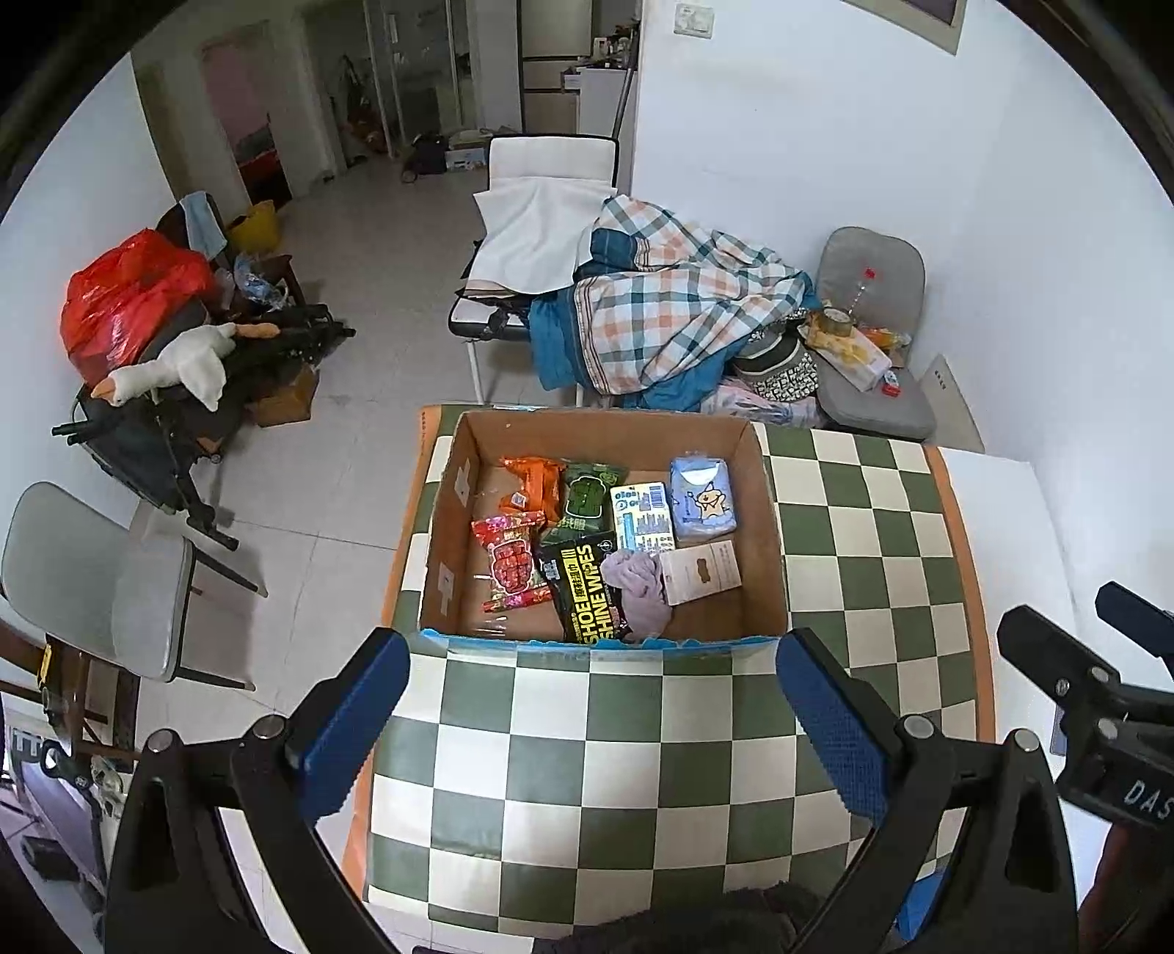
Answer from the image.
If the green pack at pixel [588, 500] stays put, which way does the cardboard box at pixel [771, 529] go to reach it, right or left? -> left
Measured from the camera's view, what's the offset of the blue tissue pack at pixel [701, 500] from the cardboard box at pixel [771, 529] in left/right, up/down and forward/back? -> left 2.0 in / up 1.2 in / forward 3.8 in
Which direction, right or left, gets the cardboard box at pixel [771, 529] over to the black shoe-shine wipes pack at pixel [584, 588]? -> left
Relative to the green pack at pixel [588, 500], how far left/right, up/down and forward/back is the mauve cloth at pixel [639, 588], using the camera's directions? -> right 2.0 in / down 3.3 in / back 3.0 in
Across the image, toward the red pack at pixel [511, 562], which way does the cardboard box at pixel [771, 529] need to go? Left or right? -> left
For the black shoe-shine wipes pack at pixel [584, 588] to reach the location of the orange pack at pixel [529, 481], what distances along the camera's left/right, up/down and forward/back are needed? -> left 2.5 in / up 4.4 in / forward 1.8 in
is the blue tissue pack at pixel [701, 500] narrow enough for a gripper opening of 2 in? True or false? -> false
